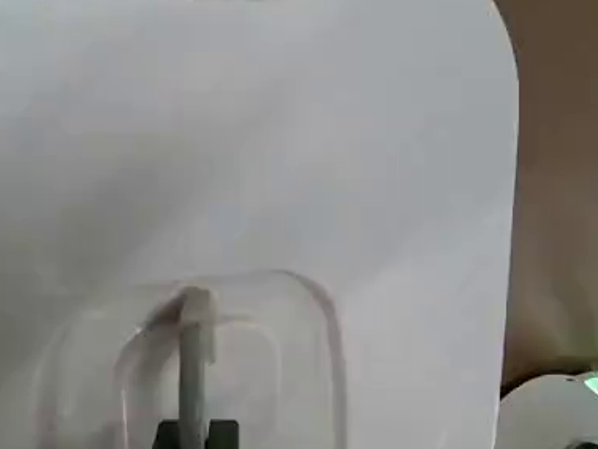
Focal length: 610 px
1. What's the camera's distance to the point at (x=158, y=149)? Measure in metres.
Approx. 0.151 metres.
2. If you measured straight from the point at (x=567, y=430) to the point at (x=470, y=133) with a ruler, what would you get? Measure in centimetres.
Approx. 53.2 centimetres.
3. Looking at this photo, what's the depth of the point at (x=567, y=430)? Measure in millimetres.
Approx. 624 millimetres.
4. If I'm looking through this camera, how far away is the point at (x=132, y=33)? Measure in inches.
Approx. 5.5 inches.
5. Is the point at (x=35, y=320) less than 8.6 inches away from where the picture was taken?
Yes.
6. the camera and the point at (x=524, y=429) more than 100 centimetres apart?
No.
